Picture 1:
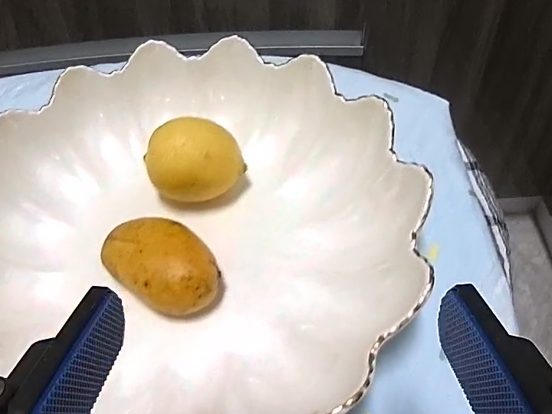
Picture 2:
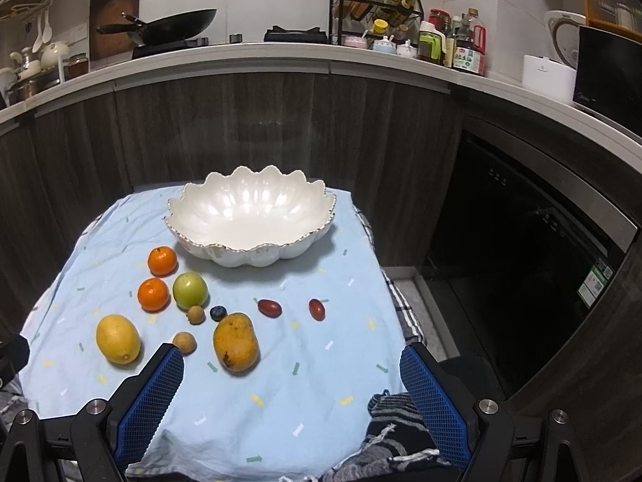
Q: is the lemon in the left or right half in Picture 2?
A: left
